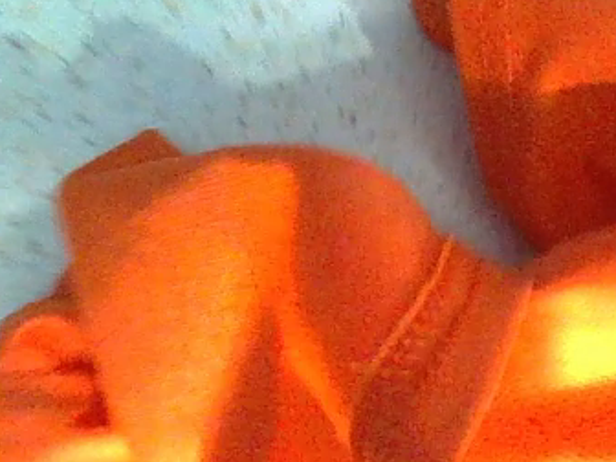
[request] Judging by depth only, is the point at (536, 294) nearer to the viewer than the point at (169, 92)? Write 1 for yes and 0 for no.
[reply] 1
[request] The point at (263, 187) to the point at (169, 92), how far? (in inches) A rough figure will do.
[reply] ~2 inches.
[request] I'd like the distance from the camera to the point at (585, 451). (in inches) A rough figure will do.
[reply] ~5 inches.
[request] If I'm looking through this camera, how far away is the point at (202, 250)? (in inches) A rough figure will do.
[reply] ~6 inches.
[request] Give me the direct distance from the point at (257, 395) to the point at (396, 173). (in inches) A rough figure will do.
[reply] ~3 inches.
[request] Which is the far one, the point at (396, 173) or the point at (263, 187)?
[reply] The point at (396, 173).
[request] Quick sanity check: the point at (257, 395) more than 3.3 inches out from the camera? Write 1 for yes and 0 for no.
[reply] 1
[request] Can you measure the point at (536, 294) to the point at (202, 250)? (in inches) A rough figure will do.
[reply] ~3 inches.
